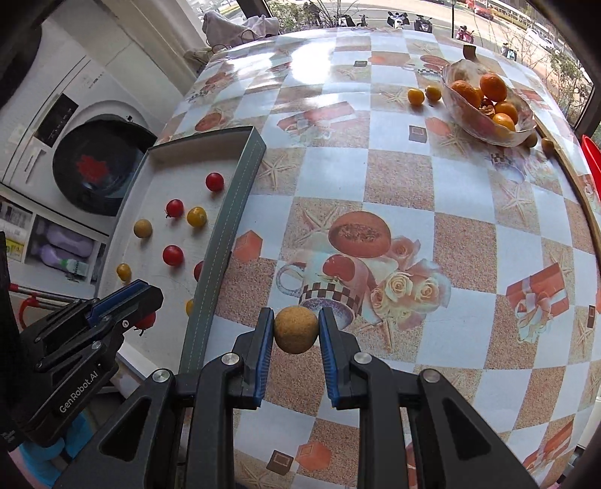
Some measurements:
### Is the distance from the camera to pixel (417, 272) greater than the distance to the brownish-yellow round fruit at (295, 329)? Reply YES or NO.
YES.

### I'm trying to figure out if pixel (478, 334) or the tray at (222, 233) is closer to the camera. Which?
Pixel (478, 334).

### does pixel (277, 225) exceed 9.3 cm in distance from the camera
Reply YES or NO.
YES.

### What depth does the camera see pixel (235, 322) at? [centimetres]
20.2 cm.

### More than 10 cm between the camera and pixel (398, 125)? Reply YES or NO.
YES.

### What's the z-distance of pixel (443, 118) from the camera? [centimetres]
19.1 cm.

